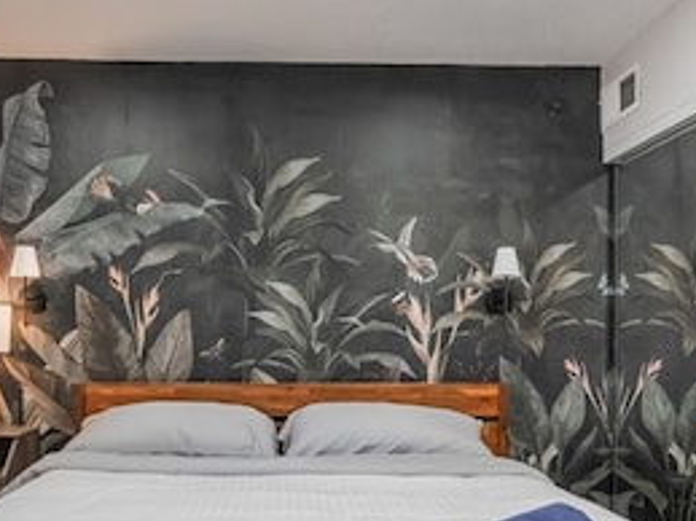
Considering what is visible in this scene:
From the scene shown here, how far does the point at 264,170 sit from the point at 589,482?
81.0 inches

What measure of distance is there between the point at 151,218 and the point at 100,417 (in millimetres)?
932

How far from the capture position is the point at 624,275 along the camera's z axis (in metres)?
3.97

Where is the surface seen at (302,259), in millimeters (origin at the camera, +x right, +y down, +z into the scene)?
(-208, 3, 3907)

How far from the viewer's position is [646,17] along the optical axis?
353cm

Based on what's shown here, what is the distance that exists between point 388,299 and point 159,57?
1.47 meters

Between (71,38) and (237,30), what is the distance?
2.30ft

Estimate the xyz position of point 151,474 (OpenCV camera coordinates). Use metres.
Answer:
(-0.66, 0.73, 2.88)

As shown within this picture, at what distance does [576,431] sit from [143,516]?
7.73 ft

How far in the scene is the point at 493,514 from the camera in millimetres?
2346

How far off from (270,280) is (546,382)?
1.34 metres

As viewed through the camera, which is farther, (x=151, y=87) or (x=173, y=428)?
(x=151, y=87)

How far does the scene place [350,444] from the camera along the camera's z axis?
130 inches

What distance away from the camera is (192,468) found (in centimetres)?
295

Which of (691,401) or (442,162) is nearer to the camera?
(691,401)

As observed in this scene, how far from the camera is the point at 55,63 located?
3896mm

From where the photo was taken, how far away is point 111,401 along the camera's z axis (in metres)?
3.69

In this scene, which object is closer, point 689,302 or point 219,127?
point 689,302

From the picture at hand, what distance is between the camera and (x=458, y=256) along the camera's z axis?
3986 millimetres

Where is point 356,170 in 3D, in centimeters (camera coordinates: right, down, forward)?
(3, -39, 397)

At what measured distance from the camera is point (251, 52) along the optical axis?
3849 millimetres
